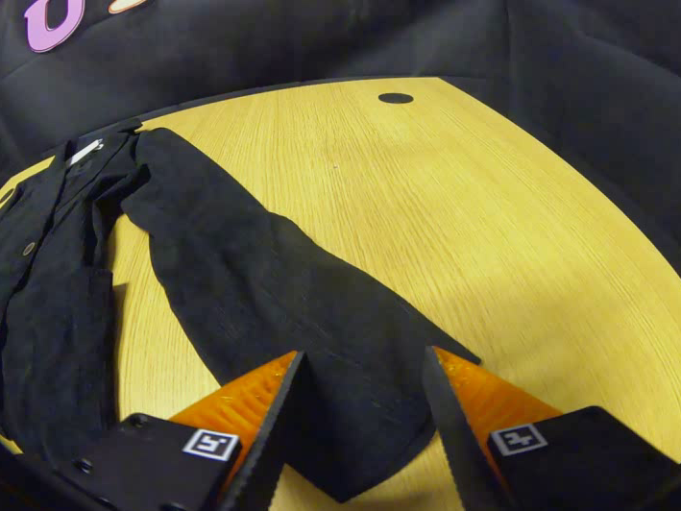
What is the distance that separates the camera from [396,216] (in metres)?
0.22

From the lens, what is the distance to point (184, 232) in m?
0.22

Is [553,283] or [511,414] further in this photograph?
[553,283]

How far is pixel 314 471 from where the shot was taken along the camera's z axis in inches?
4.22

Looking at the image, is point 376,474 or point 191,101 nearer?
point 376,474

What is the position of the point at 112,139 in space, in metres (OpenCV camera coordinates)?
(-0.353, -0.199, 0.361)

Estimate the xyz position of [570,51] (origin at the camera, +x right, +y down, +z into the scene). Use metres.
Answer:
(0.520, -0.537, 0.431)

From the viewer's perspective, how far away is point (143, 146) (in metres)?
0.34

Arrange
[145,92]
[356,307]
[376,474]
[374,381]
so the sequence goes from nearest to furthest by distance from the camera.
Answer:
[376,474]
[374,381]
[356,307]
[145,92]

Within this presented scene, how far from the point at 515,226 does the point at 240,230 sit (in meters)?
0.20

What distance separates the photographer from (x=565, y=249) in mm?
185

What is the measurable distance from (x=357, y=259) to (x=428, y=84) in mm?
477

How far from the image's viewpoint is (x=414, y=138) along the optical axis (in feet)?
1.01

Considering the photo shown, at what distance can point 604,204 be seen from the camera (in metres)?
0.22

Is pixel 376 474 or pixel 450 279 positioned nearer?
pixel 376 474

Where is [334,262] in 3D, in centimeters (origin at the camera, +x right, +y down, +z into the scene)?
(-0.3, 0.5, 19.0)

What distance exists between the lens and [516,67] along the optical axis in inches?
24.16

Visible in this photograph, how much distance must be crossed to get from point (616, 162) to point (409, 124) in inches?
21.94

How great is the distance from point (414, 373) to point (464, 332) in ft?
0.12

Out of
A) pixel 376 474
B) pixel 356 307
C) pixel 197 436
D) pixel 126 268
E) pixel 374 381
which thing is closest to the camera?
pixel 197 436

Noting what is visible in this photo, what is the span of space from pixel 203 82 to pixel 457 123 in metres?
0.63

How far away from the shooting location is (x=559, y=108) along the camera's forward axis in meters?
0.56

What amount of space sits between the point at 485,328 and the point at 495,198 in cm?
13.1
